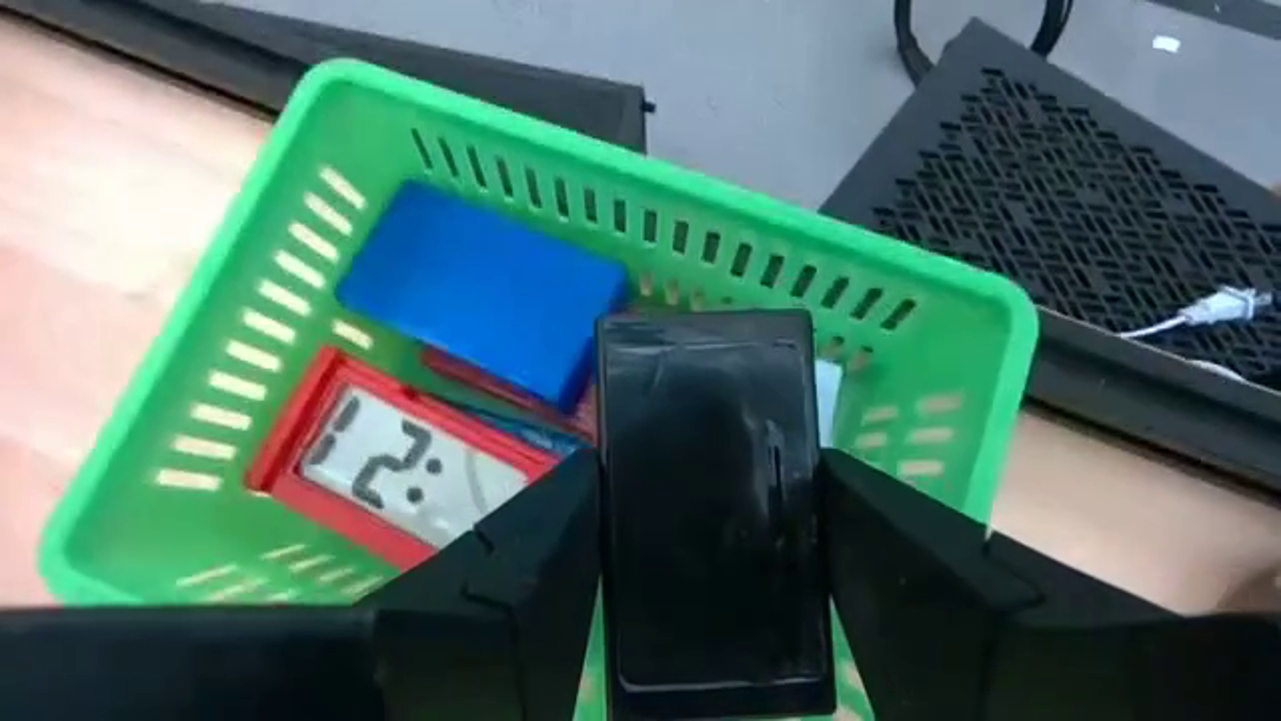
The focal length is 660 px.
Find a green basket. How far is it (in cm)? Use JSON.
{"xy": [243, 403], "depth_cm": 13.8}
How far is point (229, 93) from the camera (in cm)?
19.3
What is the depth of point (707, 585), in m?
0.093
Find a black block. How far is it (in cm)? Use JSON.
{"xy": [711, 503], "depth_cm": 9.6}
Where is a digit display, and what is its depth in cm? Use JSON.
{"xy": [403, 471], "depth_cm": 14.1}
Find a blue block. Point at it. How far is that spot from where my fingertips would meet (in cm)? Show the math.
Where the fingertips would meet: pixel (708, 473), depth ≈ 10.9 cm
Blue block: pixel (483, 291), depth ≈ 14.8 cm
Forward = object depth − fingertip depth = 14.8 − 10.9 = 3.9 cm
Right of the fingertips ≈ -4.7 cm
Down from the fingertips ≈ -3.4 cm
Straight-line distance = √(forward² + right² + down²) = √(3.9² + (-4.7)² + (-3.4)²) = 7.0 cm
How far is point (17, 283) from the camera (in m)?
0.188
